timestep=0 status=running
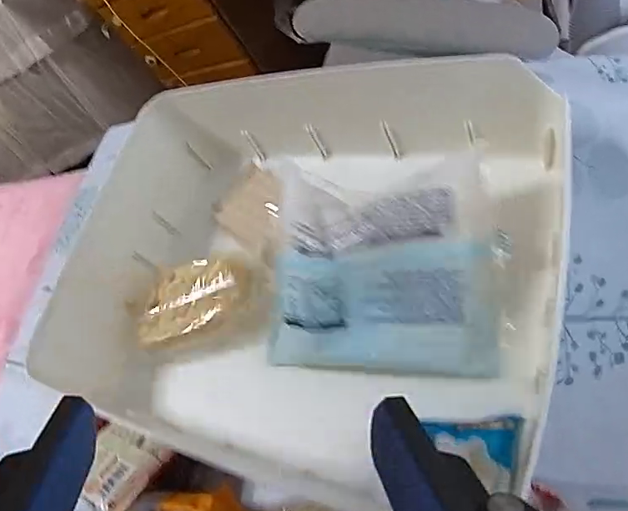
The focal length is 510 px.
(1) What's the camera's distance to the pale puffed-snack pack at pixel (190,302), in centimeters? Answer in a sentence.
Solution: From the viewpoint of this photo, the pale puffed-snack pack at pixel (190,302) is 35.0 cm away.
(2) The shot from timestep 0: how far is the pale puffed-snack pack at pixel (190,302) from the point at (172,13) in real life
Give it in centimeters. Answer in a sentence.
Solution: The point at (172,13) and the pale puffed-snack pack at pixel (190,302) are 108.1 cm apart.
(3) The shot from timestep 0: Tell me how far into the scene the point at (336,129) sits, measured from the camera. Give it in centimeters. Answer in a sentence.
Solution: The distance from the camera to the point at (336,129) is 36.8 cm.
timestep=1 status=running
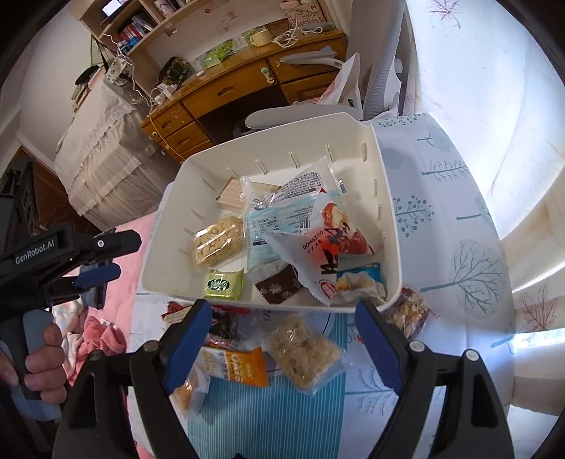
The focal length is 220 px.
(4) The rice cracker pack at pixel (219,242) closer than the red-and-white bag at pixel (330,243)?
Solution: No
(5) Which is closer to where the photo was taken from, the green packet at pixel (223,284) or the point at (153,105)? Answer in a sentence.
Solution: The nearer to the camera, of the green packet at pixel (223,284) and the point at (153,105), is the green packet at pixel (223,284).
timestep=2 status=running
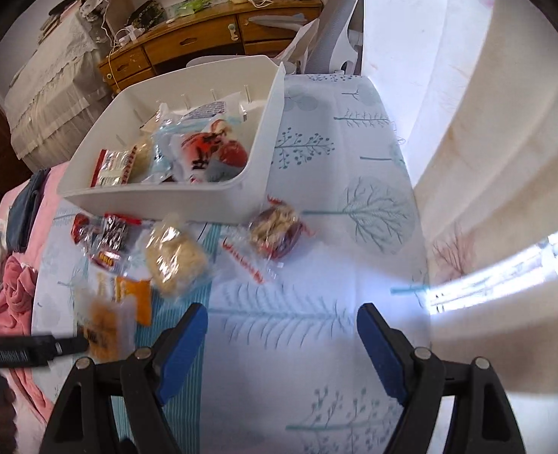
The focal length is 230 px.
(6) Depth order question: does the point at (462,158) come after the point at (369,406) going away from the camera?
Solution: No
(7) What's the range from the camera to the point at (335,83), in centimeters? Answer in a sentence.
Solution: The camera sees the point at (335,83) at a depth of 36.3 cm.
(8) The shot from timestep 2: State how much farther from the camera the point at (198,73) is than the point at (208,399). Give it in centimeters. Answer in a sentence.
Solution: The additional distance from the camera to the point at (198,73), beyond the point at (208,399), is 12.5 cm.
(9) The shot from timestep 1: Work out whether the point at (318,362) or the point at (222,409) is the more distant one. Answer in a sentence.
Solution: Of the two, the point at (318,362) and the point at (222,409), the farther is the point at (222,409).
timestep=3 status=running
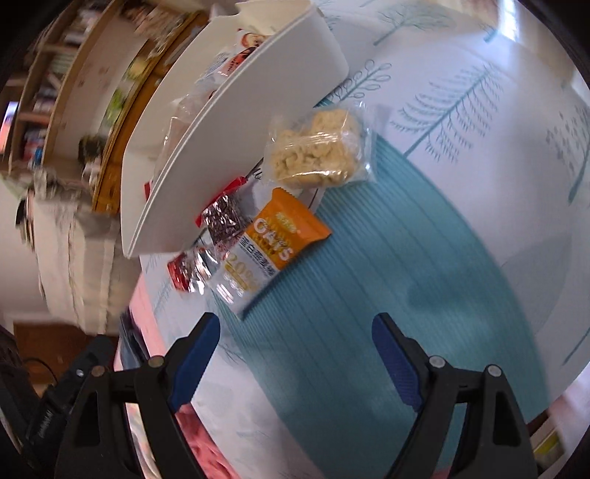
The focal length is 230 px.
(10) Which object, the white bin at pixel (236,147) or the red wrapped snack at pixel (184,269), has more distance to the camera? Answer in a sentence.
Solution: Of the white bin at pixel (236,147) and the red wrapped snack at pixel (184,269), the more distant from the viewpoint is the red wrapped snack.
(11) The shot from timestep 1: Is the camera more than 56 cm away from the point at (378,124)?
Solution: No
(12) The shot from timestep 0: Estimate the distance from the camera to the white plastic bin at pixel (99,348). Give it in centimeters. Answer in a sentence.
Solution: The white plastic bin at pixel (99,348) is at a depth of 35.7 cm.
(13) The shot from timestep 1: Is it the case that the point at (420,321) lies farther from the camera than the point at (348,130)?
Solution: No
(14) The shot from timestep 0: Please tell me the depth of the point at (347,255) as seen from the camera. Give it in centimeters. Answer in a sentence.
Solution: Relative to the camera, the point at (347,255) sits at a depth of 29.0 cm.
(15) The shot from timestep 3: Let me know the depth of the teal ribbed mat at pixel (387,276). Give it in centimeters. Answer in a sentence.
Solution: The estimated depth of the teal ribbed mat at pixel (387,276) from the camera is 14.4 cm.
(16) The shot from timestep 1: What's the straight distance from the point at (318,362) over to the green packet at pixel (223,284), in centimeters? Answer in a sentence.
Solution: As the crow flies, the point at (318,362) to the green packet at pixel (223,284) is 16.5 cm.
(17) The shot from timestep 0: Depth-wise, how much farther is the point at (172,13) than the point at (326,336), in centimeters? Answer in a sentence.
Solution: Behind the point at (326,336), at a greater camera distance, sits the point at (172,13), by 87.3 cm.
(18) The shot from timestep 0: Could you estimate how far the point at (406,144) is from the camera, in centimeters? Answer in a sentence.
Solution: The point at (406,144) lies at roughly 35.8 cm from the camera.
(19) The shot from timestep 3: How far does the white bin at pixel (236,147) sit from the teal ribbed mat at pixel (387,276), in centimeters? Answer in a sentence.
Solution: A straight line from the teal ribbed mat at pixel (387,276) to the white bin at pixel (236,147) would be 16.6 cm long.
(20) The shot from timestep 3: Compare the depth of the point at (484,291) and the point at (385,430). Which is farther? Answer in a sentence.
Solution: Ranking the point at (484,291) and the point at (385,430) by depth, the farther comes out as the point at (385,430).
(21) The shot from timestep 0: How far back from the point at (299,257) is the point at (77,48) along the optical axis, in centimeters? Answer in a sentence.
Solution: Compared with the point at (299,257), the point at (77,48) is farther from the lens by 97.4 cm.
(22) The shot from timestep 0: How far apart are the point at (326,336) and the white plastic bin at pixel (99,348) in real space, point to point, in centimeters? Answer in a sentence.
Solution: Between the point at (326,336) and the white plastic bin at pixel (99,348), the distance is 18.1 cm.
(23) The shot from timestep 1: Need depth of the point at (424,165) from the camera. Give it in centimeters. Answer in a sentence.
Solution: Seen from the camera, the point at (424,165) lies at a depth of 26.4 cm.
